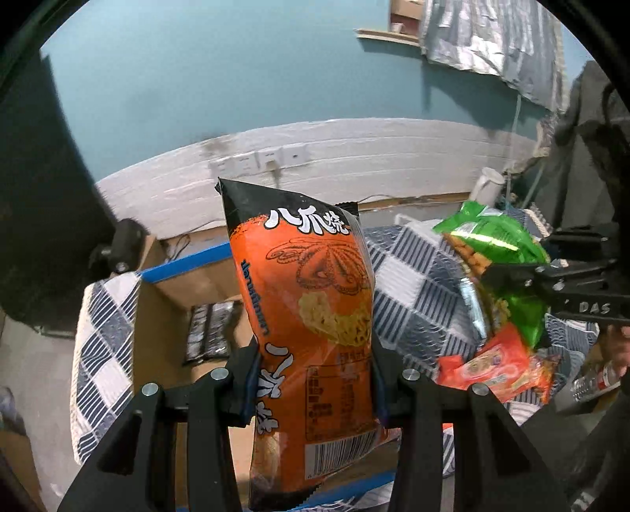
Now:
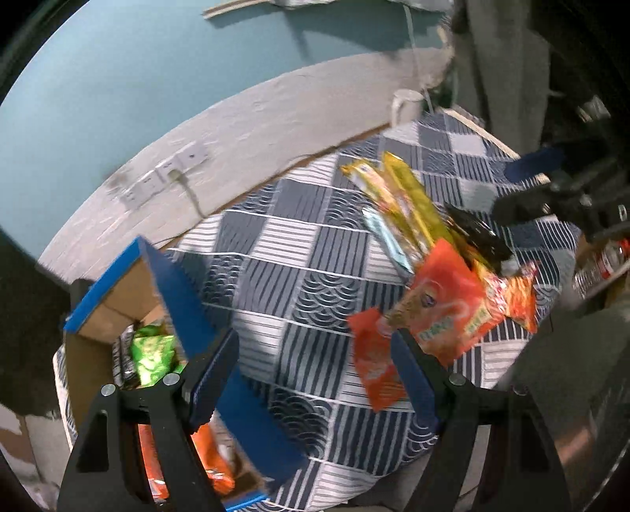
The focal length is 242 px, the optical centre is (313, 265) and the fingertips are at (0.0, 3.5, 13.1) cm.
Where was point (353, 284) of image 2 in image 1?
[441, 333]
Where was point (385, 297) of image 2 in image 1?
[460, 350]
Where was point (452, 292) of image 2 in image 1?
[510, 359]
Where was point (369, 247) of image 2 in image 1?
[456, 308]
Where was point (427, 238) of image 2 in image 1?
[502, 316]
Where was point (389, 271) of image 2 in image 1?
[466, 331]
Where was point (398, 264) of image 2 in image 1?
[475, 328]
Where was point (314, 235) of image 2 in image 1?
[420, 284]
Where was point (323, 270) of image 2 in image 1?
[423, 315]
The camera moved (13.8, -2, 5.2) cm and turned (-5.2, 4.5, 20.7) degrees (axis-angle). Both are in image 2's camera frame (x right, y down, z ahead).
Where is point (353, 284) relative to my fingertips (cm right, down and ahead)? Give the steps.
Same point in image 1: (441, 333)
Lens distortion: too large to triangulate
Depth by eye ≈ 28.5 cm
Right of the camera = (x − centre x) × depth ÷ focal length = (353 − 313) × 28.5 ÷ 242 = 4.7 cm
Down from the camera = (y − centre y) × depth ÷ focal length = (284 − 265) × 28.5 ÷ 242 = 2.2 cm
Offset = (right, down, depth) − fingertips = (4.7, 2.2, 28.5) − (0.0, 3.5, 13.1) = (4.7, -1.3, 15.4) cm
Between the fingers? no
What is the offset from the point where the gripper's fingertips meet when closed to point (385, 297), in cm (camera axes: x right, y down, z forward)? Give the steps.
Same point in image 1: (460, 350)
Lens distortion: too large to triangulate
Depth by eye ≈ 27.1 cm
Right of the camera ≈ 8.4 cm
Down from the camera ≈ 3.8 cm
Offset = (right, down, depth) − fingertips = (8.4, 3.8, 27.1) − (0.0, 3.5, 13.1) = (8.4, 0.3, 14.0) cm
Between the fingers? no
